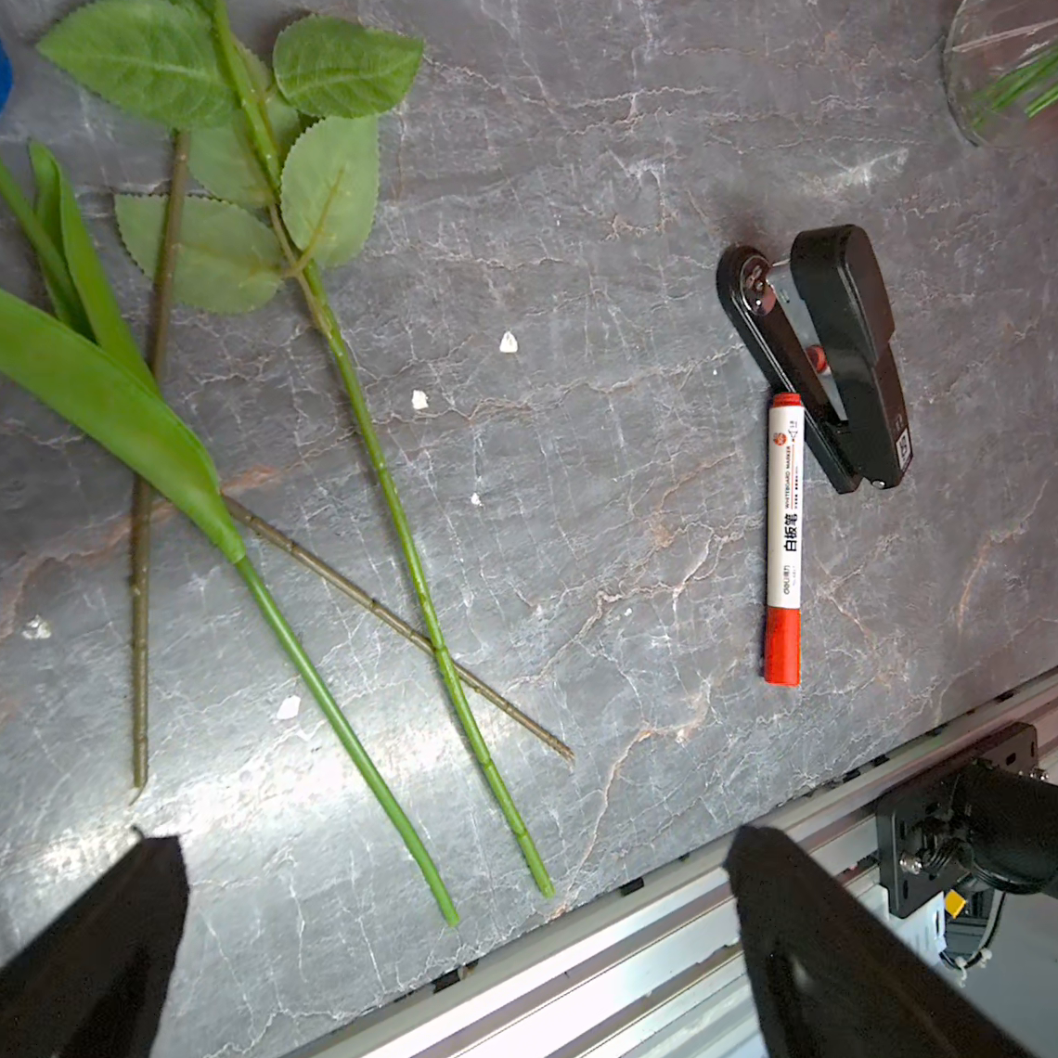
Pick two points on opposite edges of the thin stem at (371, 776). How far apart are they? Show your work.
Physical size ≈ 15.9 cm
Opposite edges: (242, 560), (458, 921)
Size in the image = √((458 − 242)² + (921 − 560)²) = 421 px
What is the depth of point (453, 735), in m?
0.249
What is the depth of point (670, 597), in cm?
30.7
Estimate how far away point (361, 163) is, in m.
0.215
